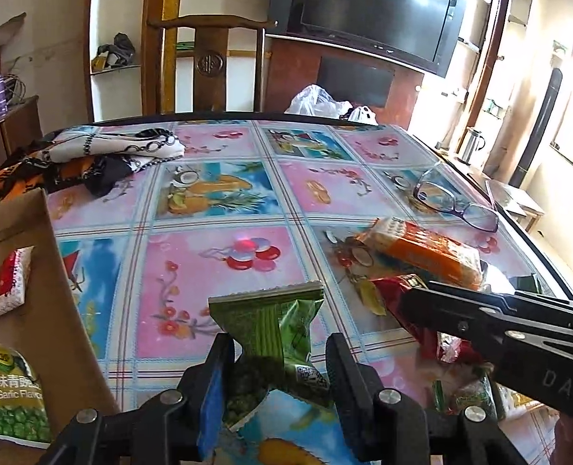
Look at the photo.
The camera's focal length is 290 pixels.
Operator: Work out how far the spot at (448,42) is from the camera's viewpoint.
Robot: 138.3 centimetres
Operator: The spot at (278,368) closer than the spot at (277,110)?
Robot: yes
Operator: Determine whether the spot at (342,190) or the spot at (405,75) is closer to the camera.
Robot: the spot at (342,190)
